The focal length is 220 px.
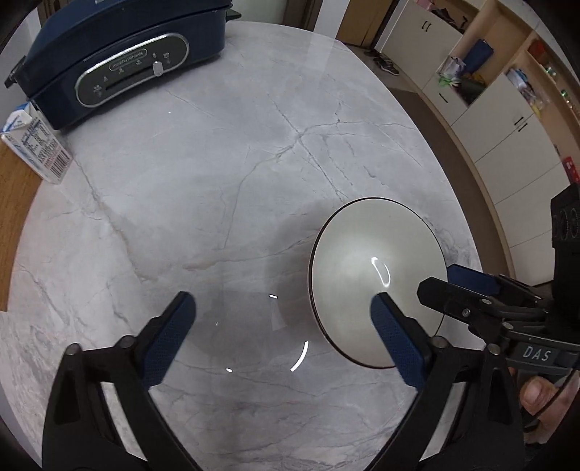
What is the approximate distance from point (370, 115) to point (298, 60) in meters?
0.169

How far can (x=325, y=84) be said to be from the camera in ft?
0.958

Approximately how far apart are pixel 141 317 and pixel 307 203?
18.6 centimetres

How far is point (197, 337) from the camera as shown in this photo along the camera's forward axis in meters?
0.157

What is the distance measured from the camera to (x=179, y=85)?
0.815 ft

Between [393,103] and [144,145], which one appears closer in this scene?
[144,145]

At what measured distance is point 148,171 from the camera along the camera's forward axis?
198 millimetres

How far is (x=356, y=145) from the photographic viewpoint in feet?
0.832

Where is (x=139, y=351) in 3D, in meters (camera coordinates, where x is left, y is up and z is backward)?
(0.054, -0.045, -0.062)

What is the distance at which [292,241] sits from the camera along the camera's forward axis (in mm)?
198

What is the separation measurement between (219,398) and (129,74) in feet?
1.179

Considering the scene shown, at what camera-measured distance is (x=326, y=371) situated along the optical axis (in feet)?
0.535

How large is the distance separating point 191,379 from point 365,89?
0.460m

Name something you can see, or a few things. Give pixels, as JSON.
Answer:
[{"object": "dark blue electric cooker", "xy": [116, 54]}, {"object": "small milk carton", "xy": [34, 145]}]

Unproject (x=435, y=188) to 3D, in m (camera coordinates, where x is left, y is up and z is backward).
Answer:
(-0.215, 0.062, -0.258)

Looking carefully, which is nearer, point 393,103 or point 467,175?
point 393,103

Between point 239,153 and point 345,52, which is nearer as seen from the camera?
point 239,153

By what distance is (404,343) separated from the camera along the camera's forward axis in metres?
0.073
